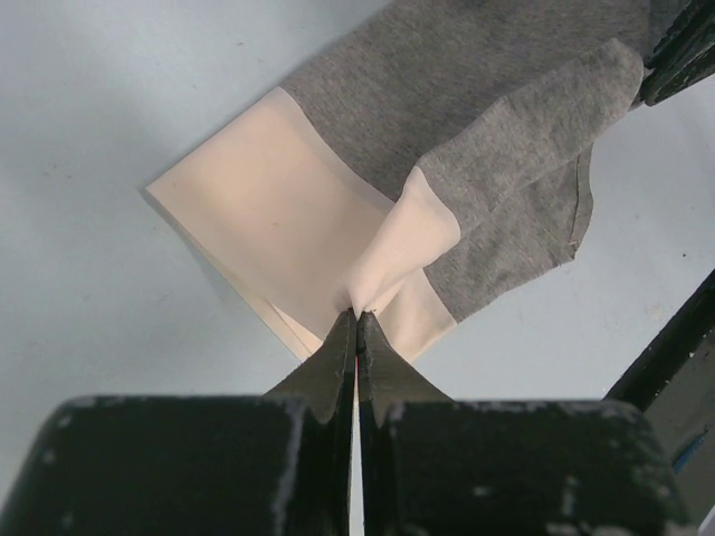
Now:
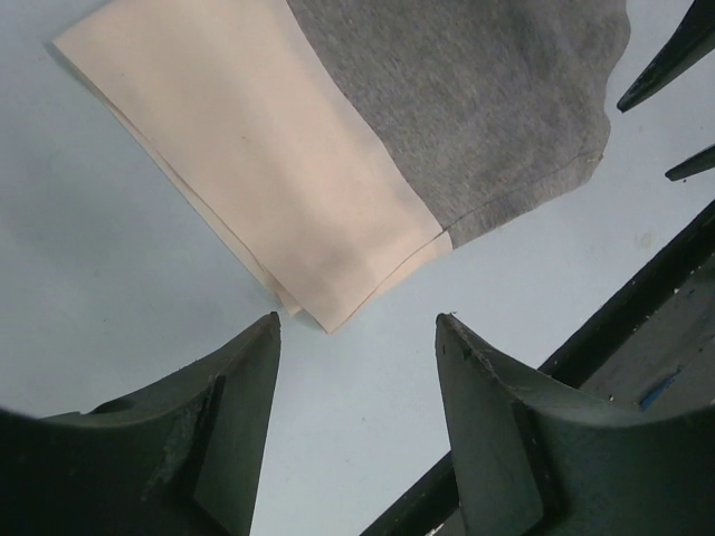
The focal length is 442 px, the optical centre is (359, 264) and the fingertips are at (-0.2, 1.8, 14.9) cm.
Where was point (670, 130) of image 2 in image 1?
[664, 214]
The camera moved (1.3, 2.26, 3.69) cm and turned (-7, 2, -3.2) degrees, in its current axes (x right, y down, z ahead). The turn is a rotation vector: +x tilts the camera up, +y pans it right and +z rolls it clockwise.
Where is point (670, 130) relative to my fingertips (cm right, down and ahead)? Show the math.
Same point in image 1: (664, 214)
Lens distortion: small
Without the rotation = (664, 214) rotated by (7, -2, 3.2) degrees = (651, 177)
Parallax in y = 177 - 130 = 47 px
Pixels from centre = 177 - 264 = -87 px
Depth = (focal length * move down - pixels from centre * move ahead) / parallax = (442 * 2.26 - (-87) * 3.69) / 47 = (998.92 - (-321.03)) / 47 = 1319.95 / 47 = 28.1 cm
Right of the camera ≈ 20.1 cm
Down from the camera ≈ -8.6 cm
Offset = (right, down, depth) - fingertips = (20.1, -8.6, 28.1) - (-0.2, 1.8, 14.9) = (20.3, -10.4, 13.2) cm
Between the fingers? no
